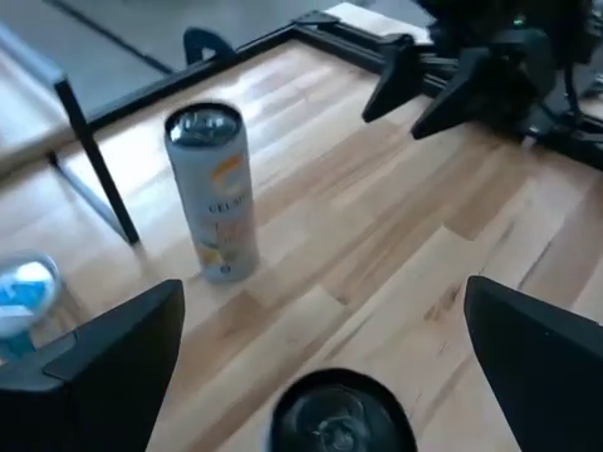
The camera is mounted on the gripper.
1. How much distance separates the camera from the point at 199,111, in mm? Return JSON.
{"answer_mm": 287}
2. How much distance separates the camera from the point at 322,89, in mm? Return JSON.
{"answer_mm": 610}
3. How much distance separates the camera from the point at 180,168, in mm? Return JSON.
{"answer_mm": 276}
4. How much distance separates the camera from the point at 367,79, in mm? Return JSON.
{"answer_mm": 632}
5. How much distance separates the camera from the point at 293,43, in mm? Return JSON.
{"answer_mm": 710}
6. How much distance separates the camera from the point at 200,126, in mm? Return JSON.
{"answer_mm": 276}
